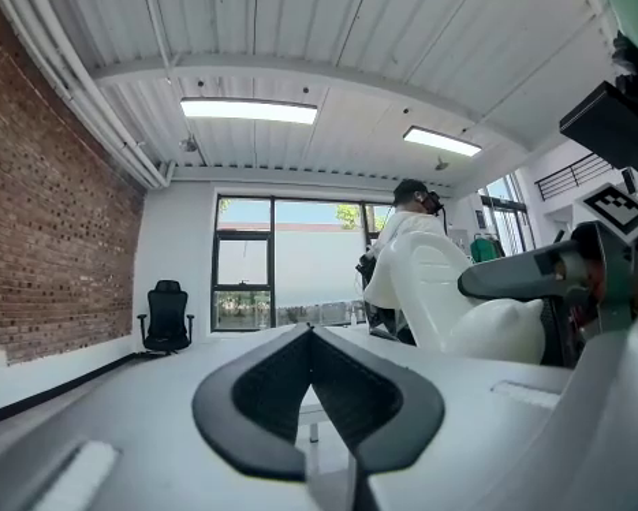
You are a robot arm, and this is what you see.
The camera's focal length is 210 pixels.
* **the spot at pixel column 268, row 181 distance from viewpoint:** 9.6 feet
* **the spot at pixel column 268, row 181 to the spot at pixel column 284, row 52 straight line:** 6.2 feet
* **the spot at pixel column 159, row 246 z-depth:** 8.2 feet
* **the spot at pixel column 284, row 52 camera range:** 3.8 feet
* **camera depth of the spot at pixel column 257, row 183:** 9.8 feet
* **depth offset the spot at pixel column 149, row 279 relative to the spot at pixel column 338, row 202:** -3.6 feet
